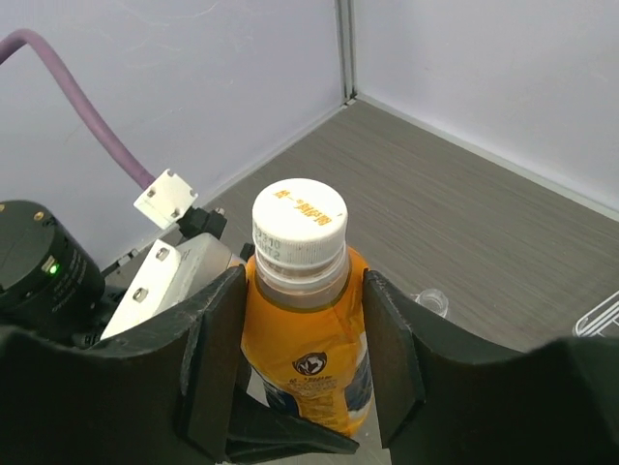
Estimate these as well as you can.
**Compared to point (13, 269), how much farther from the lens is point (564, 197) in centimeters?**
49.8

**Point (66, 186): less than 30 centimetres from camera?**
No.

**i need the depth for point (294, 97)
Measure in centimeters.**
86.6

